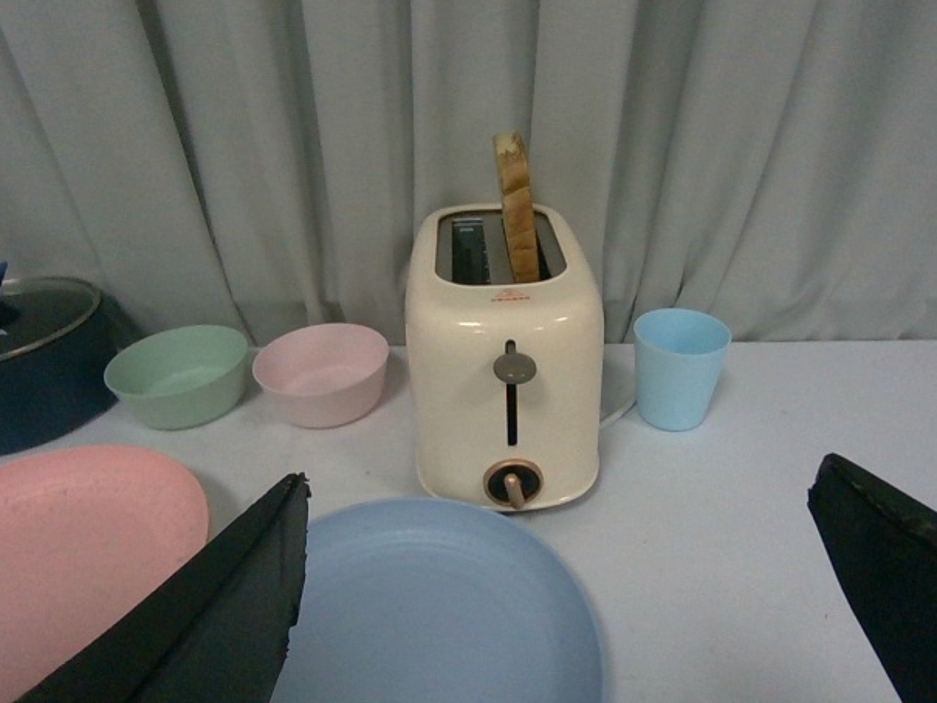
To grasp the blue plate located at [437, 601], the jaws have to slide left.
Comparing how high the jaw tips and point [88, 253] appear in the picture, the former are lower.
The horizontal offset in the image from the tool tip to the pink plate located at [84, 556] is 276 mm left.
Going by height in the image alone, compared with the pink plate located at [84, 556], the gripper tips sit higher.
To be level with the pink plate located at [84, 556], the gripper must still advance 203 mm.
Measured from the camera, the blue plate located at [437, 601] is 370 mm away.
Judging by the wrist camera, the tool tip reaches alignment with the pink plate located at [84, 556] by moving down.
